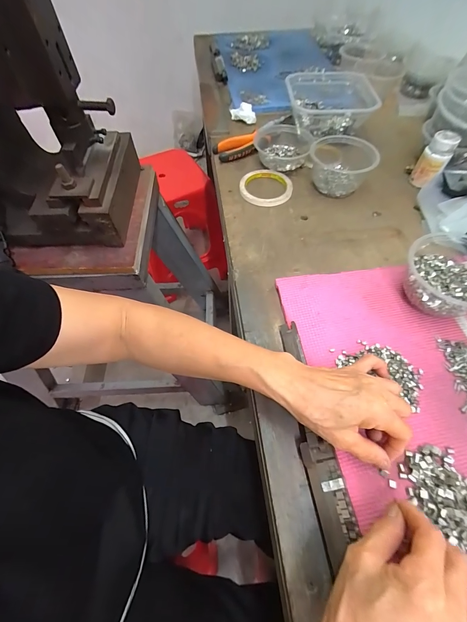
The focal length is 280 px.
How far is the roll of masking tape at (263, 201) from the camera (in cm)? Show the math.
Endpoints: (239, 188), (293, 188)
True size ≈ 10.2 cm
Size in pixels = 293 - 239 = 54 px
Distance from the camera = focal length × true size / size in pixels = 280 × 10.2 / 54 = 52.9 cm
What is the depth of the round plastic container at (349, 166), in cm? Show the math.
Endpoints: (310, 157), (380, 157)
True size ≈ 12.8 cm
Size in pixels = 380 - 310 = 70 px
Distance from the camera = focal length × true size / size in pixels = 280 × 12.8 / 70 = 51.2 cm
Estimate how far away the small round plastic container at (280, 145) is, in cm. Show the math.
Endpoints: (253, 141), (313, 141)
True size ≈ 12.1 cm
Size in pixels = 313 - 253 = 60 px
Distance from the camera = focal length × true size / size in pixels = 280 × 12.1 / 60 = 56.5 cm
